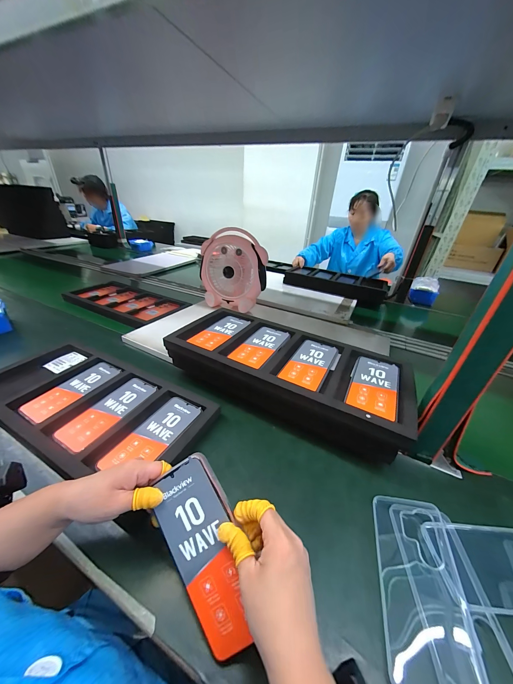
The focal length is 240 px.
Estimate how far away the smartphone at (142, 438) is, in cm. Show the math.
Edges: (101, 469), (183, 399)
Real size across the view ≈ 19.1 cm
Apparent size = sqrt((183 - 101)^2 + (469 - 399)^2) = 108 px
Distance = focal length * real size / apparent size = 240 * 19.1 / 108 = 42.4 cm
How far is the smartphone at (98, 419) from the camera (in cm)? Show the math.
Edges: (62, 446), (149, 383)
Real size across the view ≈ 20.8 cm
Apparent size = sqrt((149 - 62)^2 + (446 - 383)^2) = 107 px
Distance = focal length * real size / apparent size = 240 * 20.8 / 107 = 46.7 cm
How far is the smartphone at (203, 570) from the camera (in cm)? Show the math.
Edges: (173, 466), (249, 646)
Real size across the view ≈ 20.4 cm
Apparent size = sqrt((249 - 173)^2 + (646 - 466)^2) = 195 px
Distance = focal length * real size / apparent size = 240 * 20.4 / 195 = 25.1 cm
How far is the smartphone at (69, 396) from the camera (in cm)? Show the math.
Edges: (24, 418), (111, 366)
Real size across the view ≈ 21.6 cm
Apparent size = sqrt((111 - 24)^2 + (418 - 366)^2) = 101 px
Distance = focal length * real size / apparent size = 240 * 21.6 / 101 = 51.3 cm
